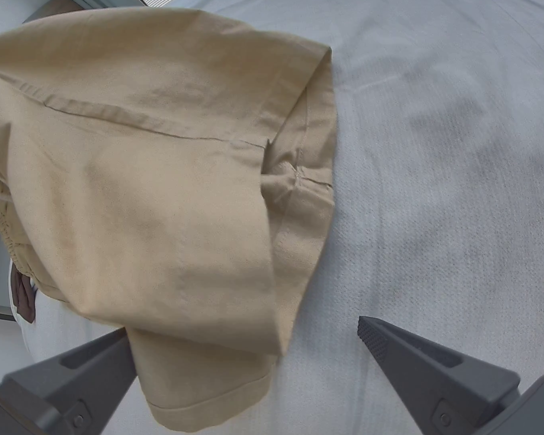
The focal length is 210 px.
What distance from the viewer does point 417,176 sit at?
10.2 cm

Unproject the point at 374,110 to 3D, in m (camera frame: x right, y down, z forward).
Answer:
(0.069, -0.071, 0.121)

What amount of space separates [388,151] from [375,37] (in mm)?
127

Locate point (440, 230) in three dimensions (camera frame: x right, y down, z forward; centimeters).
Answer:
(8.8, 0.7, 9.1)

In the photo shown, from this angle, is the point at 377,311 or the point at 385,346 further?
the point at 377,311

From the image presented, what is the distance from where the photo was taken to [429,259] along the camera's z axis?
90 millimetres

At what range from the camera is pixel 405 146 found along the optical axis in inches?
4.28

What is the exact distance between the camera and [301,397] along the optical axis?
0.091 m

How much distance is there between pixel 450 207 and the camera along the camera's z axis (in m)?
0.091

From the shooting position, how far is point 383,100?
0.120 m

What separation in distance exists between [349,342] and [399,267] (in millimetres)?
46

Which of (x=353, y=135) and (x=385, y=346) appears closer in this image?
(x=385, y=346)

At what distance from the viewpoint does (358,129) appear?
0.402 feet

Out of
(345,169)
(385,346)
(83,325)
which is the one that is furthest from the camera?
(83,325)

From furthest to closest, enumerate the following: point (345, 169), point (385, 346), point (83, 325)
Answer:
1. point (83, 325)
2. point (345, 169)
3. point (385, 346)

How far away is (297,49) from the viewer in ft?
0.413

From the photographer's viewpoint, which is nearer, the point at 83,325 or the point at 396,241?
the point at 396,241

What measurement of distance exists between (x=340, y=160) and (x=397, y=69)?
0.093m

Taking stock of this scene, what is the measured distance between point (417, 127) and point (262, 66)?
0.375ft

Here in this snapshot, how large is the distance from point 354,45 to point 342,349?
22.6cm

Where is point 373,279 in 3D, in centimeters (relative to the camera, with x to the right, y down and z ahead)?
(5.2, 3.2, 9.8)

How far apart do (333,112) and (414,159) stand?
0.060 meters

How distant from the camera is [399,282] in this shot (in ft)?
0.306
